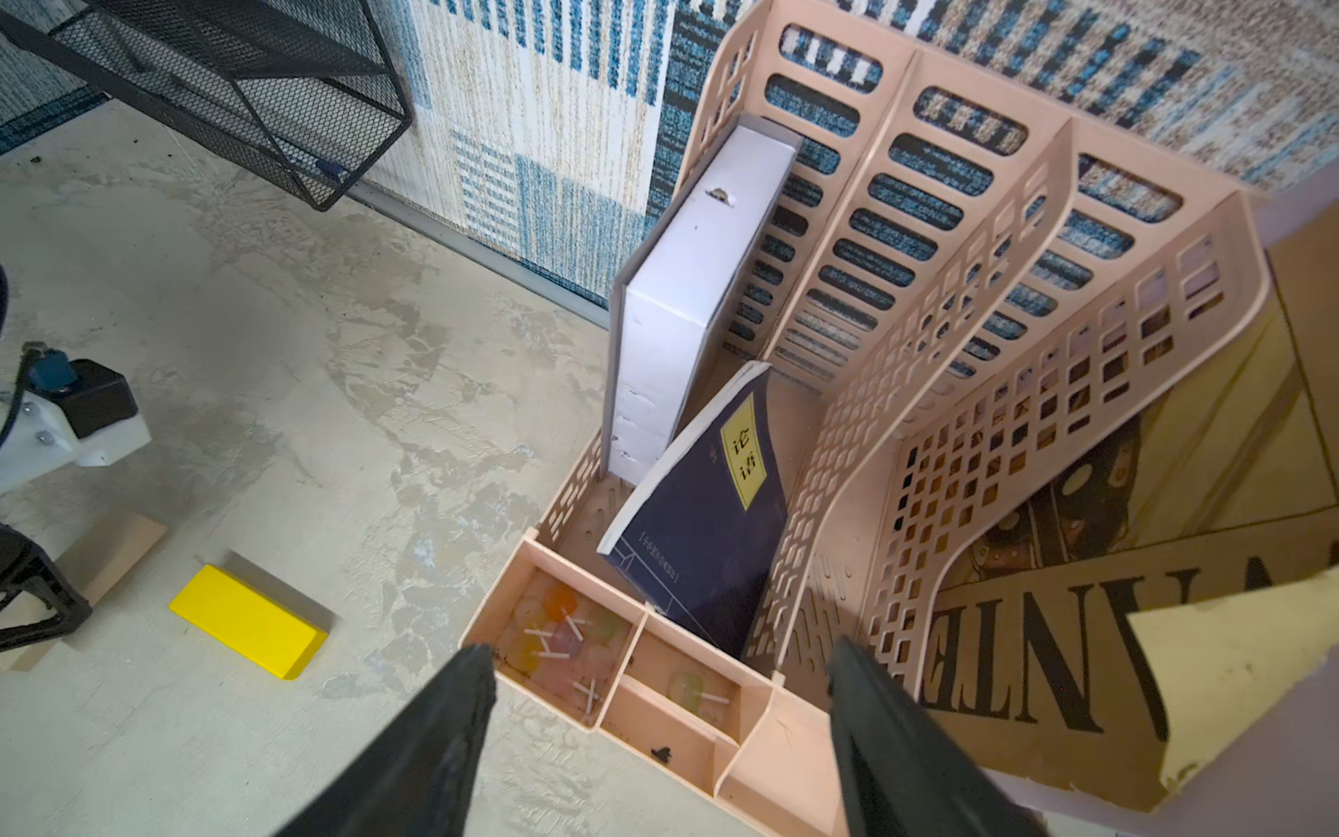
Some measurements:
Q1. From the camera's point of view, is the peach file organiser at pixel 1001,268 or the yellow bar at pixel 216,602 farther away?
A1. The yellow bar.

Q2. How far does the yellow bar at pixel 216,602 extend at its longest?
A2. 9.6 centimetres.

